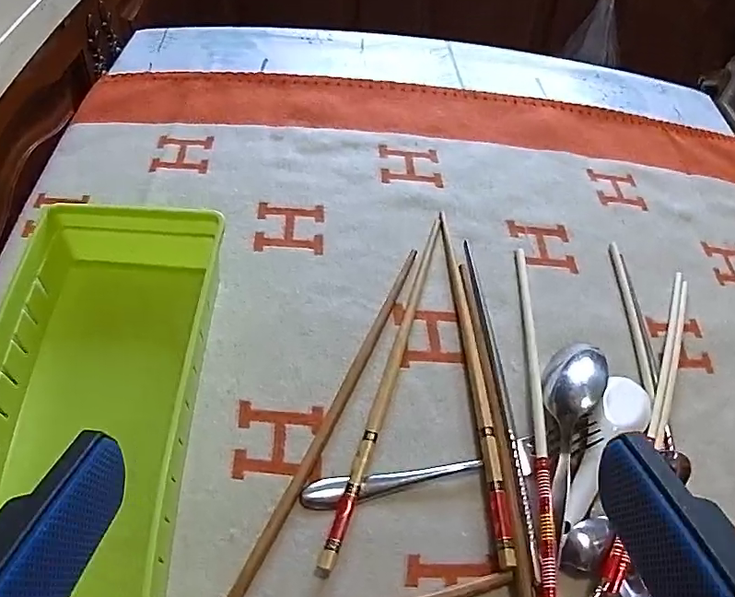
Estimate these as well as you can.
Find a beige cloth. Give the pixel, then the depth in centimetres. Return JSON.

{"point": [359, 179], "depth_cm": 40.4}

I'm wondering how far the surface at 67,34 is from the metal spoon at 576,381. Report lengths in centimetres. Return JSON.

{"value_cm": 54.4}

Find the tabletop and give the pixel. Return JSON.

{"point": [322, 50]}

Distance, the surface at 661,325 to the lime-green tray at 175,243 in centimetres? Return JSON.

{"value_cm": 32.3}

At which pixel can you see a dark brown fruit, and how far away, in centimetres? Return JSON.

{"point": null, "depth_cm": null}

